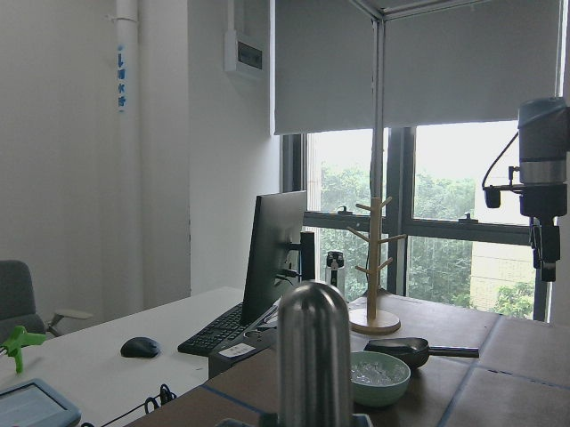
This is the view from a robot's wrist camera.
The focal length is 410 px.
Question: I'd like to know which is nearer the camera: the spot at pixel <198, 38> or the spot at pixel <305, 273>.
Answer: The spot at pixel <305, 273>

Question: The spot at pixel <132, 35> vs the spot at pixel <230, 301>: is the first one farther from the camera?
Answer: Yes

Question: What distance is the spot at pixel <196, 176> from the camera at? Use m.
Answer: 2.42 m

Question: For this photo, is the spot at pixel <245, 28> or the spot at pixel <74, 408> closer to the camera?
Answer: The spot at pixel <74, 408>

